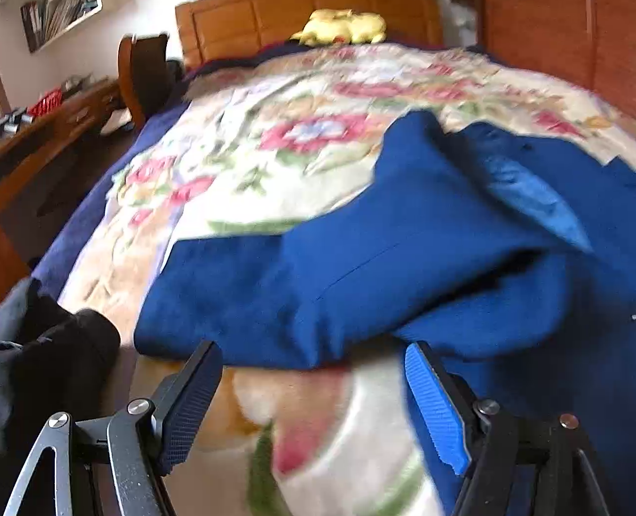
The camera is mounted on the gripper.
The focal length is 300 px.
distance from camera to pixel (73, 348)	15 centimeters
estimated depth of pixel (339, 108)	56 centimeters
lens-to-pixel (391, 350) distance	18 centimeters
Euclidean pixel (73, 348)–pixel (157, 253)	16 centimeters
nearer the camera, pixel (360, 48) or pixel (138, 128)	Pixel (138, 128)
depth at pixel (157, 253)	29 centimeters
